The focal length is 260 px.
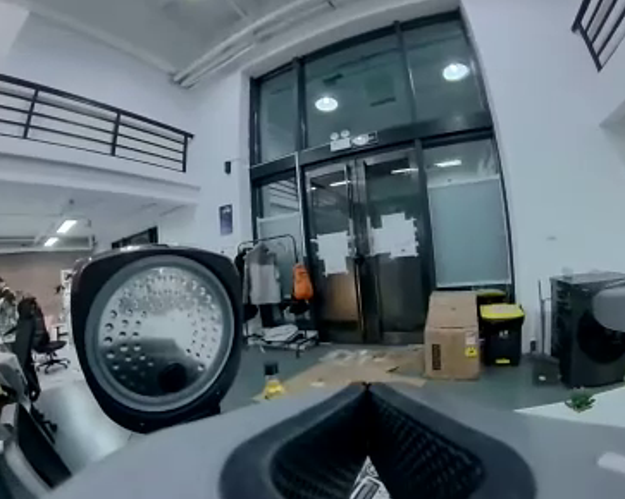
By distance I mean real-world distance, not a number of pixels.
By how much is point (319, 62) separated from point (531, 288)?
430.1 centimetres

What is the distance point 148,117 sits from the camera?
3.771 metres

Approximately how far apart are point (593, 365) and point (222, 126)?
545.8 centimetres

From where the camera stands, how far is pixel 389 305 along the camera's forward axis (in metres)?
3.083

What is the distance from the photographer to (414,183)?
2900mm

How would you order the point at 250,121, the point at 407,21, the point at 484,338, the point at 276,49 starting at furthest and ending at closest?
the point at 250,121, the point at 276,49, the point at 407,21, the point at 484,338

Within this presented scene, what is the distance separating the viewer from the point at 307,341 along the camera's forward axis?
10.898 ft

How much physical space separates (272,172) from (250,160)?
556mm

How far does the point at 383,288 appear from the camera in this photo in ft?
10.241

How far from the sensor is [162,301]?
0.359 m

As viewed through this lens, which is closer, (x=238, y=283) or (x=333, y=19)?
(x=238, y=283)

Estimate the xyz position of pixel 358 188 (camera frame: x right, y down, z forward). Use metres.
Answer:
(0.582, -0.792, 3.244)

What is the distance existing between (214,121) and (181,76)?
116.0cm

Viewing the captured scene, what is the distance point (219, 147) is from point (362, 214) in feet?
8.671

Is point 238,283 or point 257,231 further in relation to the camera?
point 257,231

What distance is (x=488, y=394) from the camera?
1.539 meters

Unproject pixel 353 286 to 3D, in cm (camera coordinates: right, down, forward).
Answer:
(52.9, 48.4, 331.1)

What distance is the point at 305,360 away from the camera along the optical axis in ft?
9.598

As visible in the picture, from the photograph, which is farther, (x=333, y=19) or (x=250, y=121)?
(x=250, y=121)

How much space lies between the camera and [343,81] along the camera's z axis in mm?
3431

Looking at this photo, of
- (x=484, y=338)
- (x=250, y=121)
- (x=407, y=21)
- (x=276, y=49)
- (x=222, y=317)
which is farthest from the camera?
(x=250, y=121)

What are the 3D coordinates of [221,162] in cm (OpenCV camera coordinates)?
(-148.6, -138.9, 407.7)

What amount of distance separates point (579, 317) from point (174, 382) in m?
2.291
